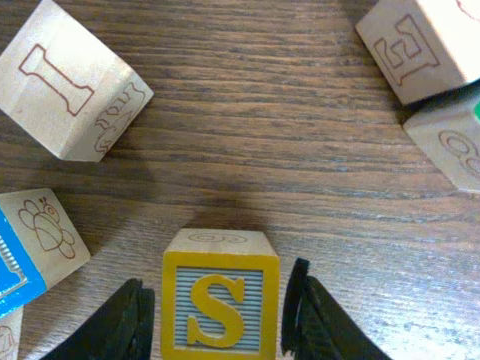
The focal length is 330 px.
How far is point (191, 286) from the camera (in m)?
0.08
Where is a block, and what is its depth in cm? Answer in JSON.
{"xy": [59, 83], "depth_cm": 8.6}
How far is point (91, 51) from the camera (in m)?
0.09
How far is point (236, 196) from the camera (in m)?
0.11
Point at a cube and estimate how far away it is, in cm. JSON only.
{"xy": [8, 248], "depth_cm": 8.7}
